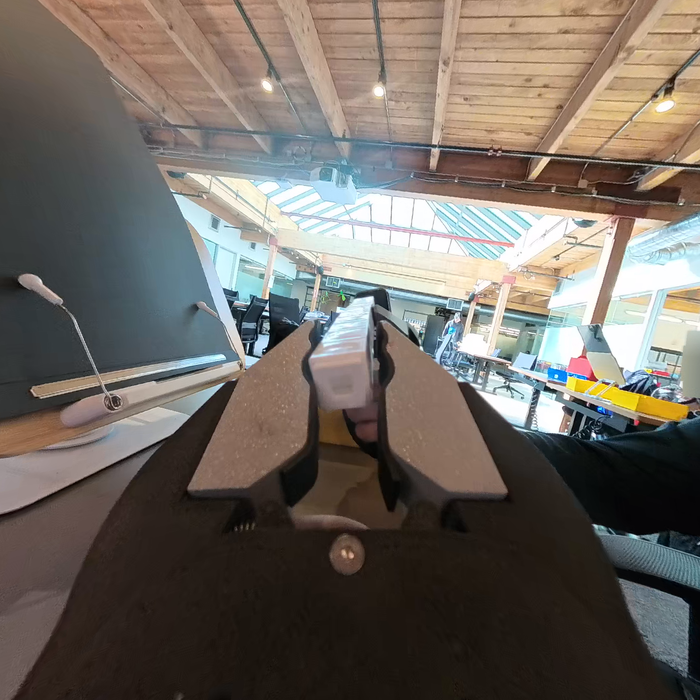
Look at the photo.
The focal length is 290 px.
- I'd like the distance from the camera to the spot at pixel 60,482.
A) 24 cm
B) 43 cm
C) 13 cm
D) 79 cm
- A)
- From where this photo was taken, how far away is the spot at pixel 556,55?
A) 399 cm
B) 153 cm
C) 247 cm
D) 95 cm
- C)
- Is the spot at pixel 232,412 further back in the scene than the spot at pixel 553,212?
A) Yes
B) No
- B)
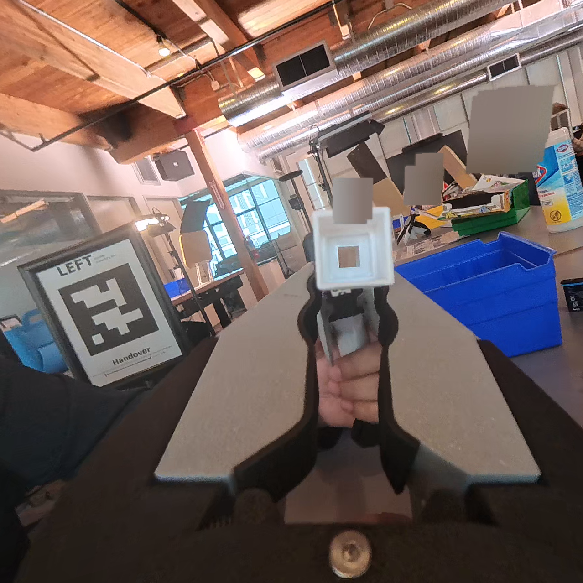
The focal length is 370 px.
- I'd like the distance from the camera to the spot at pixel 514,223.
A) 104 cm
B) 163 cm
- A)
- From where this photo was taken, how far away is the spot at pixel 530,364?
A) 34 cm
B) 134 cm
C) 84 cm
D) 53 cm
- A)
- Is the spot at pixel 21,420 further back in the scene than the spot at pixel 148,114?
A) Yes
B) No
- B)
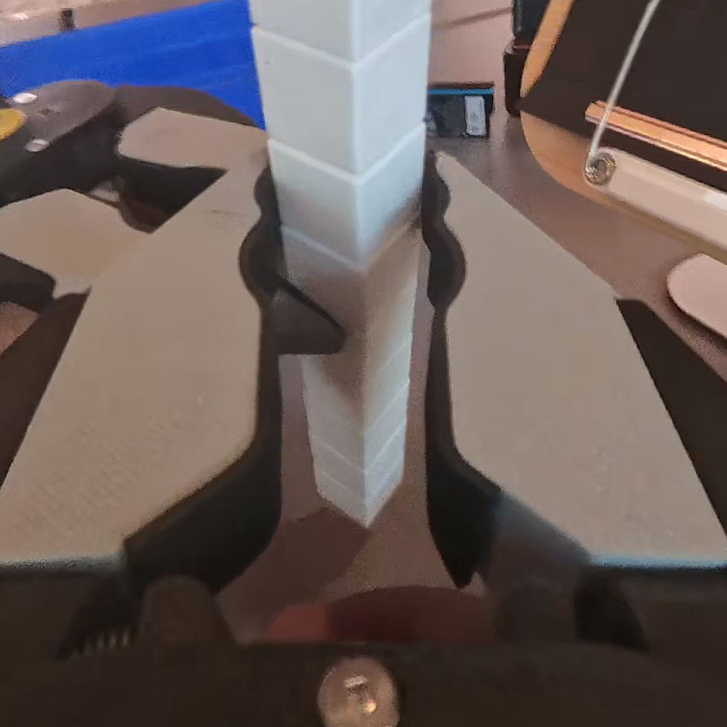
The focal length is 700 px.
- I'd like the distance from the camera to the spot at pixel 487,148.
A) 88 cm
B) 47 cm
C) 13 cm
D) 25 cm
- B)
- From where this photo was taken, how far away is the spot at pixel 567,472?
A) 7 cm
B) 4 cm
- A)
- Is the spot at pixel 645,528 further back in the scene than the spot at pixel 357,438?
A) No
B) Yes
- A)
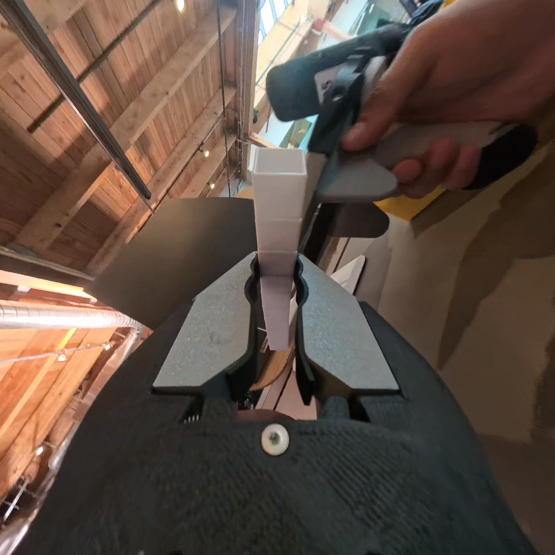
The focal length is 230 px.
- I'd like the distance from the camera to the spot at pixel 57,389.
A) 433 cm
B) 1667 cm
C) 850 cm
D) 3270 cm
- A)
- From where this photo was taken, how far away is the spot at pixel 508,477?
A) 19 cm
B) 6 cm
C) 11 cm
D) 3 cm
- C)
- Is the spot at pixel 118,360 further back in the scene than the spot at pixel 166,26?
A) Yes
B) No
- A)
